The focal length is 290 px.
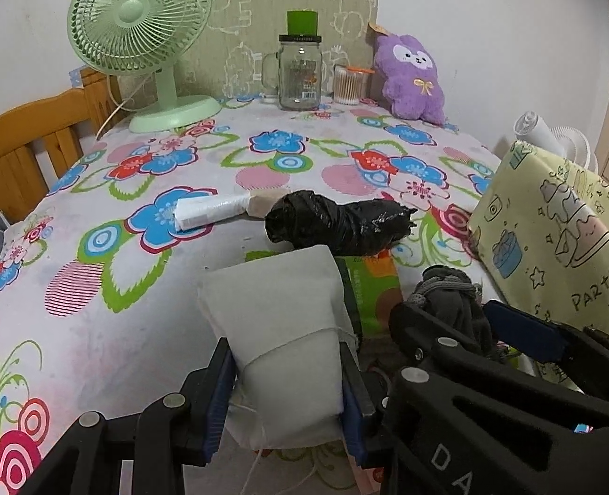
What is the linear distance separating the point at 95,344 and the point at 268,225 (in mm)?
135

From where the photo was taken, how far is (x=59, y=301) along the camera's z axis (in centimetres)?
15.4

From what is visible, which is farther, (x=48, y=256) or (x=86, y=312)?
(x=48, y=256)

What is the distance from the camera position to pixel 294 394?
0.286ft

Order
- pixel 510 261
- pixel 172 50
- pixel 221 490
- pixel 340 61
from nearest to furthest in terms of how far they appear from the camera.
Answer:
pixel 221 490, pixel 510 261, pixel 172 50, pixel 340 61

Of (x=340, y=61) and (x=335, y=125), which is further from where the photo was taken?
(x=340, y=61)

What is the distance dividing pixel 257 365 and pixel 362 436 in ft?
0.149

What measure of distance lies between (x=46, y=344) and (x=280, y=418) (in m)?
0.169

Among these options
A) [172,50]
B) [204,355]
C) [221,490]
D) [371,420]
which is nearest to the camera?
[371,420]

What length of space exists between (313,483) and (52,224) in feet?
1.062

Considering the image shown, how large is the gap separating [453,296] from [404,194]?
0.164 meters

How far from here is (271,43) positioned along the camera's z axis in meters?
0.488

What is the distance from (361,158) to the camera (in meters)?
0.327

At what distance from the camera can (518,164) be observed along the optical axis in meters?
0.152

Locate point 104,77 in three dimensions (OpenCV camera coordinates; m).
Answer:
(-0.391, -0.360, 0.408)

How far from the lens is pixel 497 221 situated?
18.1 centimetres

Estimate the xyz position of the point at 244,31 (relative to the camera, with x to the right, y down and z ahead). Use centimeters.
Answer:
(-11.0, -44.4, 46.1)

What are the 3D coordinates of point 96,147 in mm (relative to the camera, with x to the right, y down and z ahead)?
(-341, -178, 374)

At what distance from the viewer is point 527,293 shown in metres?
0.151

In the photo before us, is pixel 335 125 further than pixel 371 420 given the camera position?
Yes

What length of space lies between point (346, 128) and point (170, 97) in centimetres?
30.5

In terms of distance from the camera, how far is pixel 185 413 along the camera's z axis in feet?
0.216

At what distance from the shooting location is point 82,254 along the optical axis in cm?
19.0
